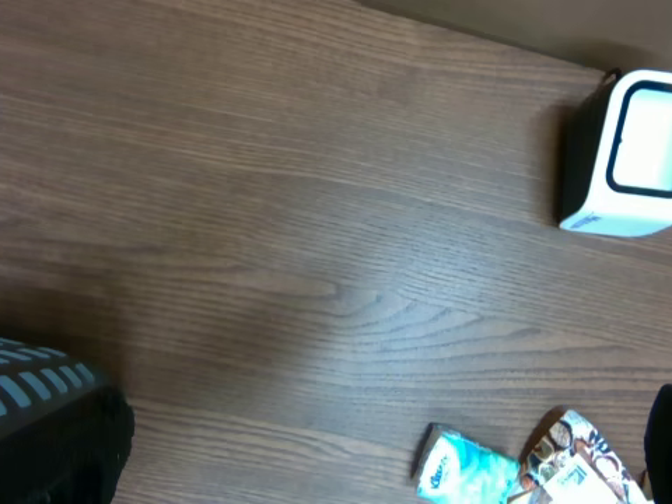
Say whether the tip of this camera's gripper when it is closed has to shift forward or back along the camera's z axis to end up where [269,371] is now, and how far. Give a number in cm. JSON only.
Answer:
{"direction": "forward", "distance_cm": 28.7}

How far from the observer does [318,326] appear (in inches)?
15.26

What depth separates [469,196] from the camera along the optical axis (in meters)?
0.404

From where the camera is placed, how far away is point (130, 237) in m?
0.388

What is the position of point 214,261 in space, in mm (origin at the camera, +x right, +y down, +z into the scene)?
(-101, 8, 389)

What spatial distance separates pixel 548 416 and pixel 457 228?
184 mm

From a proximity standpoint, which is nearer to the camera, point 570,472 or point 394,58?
point 570,472

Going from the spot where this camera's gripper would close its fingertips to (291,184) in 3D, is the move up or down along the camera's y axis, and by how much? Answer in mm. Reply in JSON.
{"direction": "up", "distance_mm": 93}

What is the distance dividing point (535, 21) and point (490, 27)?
3.9 centimetres

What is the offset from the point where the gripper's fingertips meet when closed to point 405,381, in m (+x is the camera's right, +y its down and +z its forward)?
(0.055, 0.077, 0.291)

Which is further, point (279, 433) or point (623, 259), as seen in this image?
point (623, 259)

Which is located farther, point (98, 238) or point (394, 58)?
point (394, 58)

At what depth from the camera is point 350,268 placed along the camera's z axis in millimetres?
393

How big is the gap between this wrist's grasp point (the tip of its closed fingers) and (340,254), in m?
0.301

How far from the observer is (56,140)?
39.3 centimetres

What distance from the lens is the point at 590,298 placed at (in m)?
0.400

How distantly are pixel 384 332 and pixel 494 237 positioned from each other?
0.131 metres

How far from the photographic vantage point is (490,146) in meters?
0.409

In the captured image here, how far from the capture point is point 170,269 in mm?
387

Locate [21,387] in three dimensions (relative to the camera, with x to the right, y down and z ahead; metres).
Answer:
(-0.166, 0.072, 0.249)

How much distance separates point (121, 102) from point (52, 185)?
8.9 cm

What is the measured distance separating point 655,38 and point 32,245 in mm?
550

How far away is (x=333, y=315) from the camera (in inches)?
15.31

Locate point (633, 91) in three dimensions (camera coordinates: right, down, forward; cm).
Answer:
(22.7, -12.2, 33.0)
